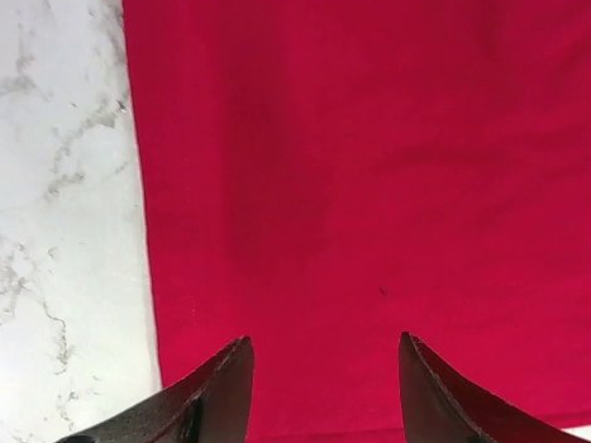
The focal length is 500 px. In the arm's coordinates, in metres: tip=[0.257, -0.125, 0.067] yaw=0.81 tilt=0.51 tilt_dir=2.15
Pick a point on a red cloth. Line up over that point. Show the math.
Red cloth: pixel (477, 166)
Where the gripper would land: (307, 281)
Offset right in the picture ≈ 0.066 m
Offset up in the picture ≈ 0.045 m
Picture right, in the arm's axes = (cos(yaw), sin(yaw)) = (cos(0.81), sin(0.81)) = (0.689, 0.724)
Picture up, in the arm's axes = (-sin(yaw), cos(yaw)) = (-0.724, 0.689)
Move = offset right × picture right + offset up × picture up = 0.066 × (0.689, 0.724) + 0.045 × (-0.724, 0.689) = (0.013, 0.079) m
New position = tip + move = (0.257, -0.125) + (0.013, 0.079) = (0.270, -0.046) m
Length of the move = √(0.013² + 0.079²) = 0.080 m
Lined up already (within 0.02 m)? 0.080 ≥ 0.02, so no
